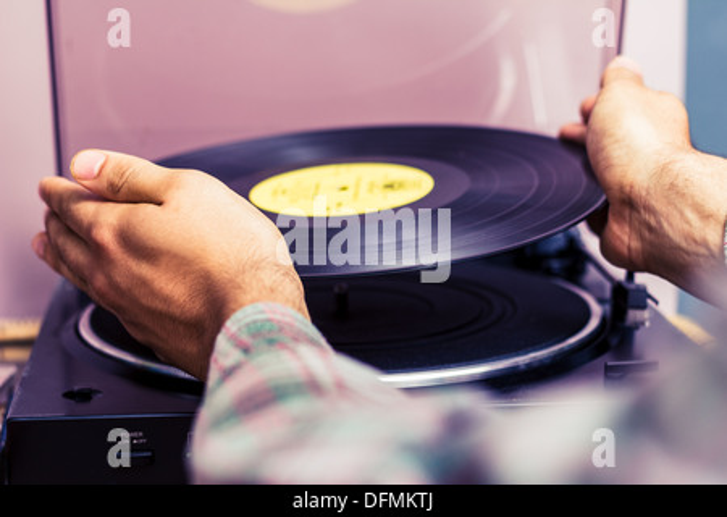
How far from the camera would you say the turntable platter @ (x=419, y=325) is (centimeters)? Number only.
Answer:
68
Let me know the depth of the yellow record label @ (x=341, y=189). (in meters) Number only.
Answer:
0.73
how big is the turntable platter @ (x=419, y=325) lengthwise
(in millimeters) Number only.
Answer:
274
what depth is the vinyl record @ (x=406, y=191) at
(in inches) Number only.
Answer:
28
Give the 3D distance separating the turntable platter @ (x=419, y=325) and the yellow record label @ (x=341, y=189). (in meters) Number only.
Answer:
0.10
